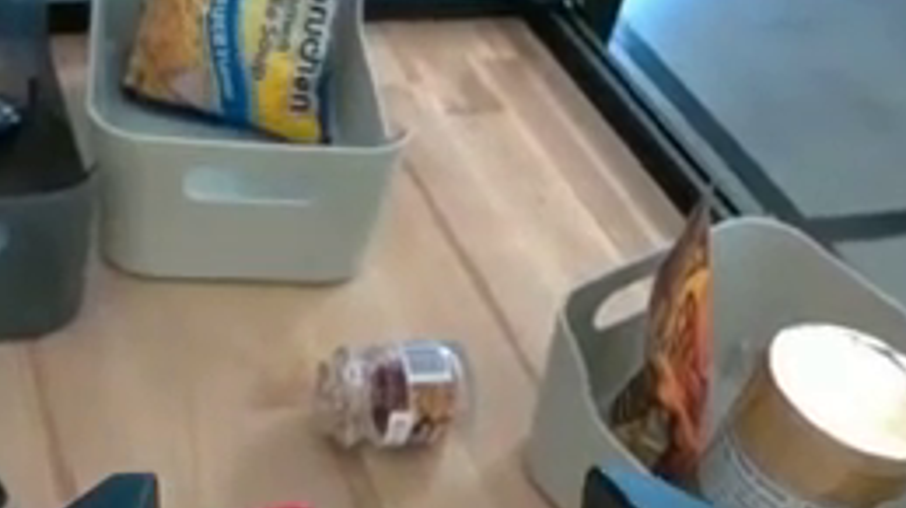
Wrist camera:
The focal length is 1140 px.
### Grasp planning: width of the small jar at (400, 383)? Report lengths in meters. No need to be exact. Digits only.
0.04

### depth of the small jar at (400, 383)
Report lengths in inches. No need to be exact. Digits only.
17

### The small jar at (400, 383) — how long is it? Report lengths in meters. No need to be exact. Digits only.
0.06

